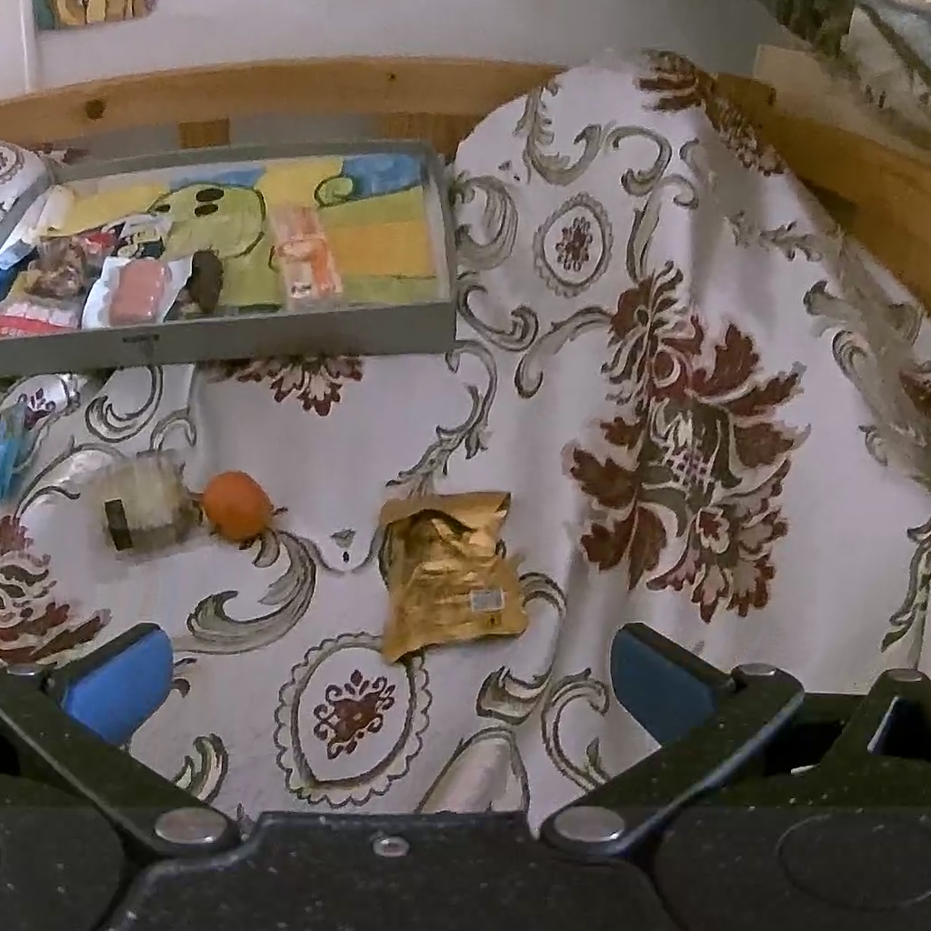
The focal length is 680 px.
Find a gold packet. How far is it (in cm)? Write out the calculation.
Position in the image: (450, 576)
Edge pixels: (385, 581), (510, 561)
Size in the image = √((510 - 385)² + (581 - 561)²) = 127 px
Actual size ≈ 5.8 cm
Depth = focal length · actual size / size in the image = 680 · 5.8 / 127 = 31.1 cm
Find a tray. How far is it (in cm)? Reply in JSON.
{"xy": [203, 345], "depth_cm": 38.4}
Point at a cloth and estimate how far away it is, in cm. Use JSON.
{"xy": [703, 349], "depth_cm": 30.5}
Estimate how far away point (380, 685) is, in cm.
25.9
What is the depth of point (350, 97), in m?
0.564
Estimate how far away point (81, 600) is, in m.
0.313
